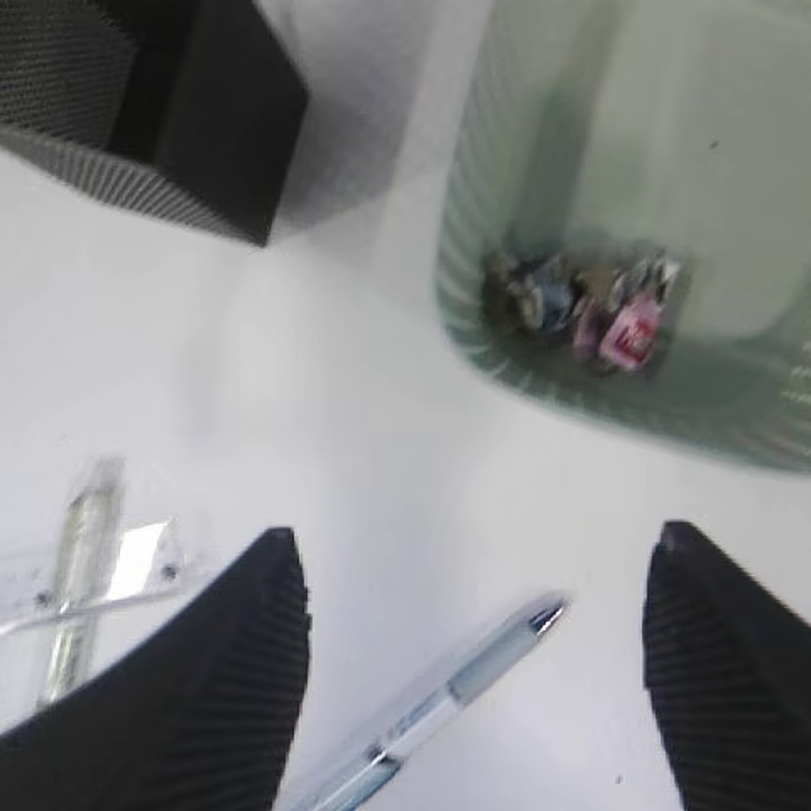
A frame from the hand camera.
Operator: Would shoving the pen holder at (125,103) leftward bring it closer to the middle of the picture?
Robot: No.
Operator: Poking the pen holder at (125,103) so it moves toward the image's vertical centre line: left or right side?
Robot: Left.
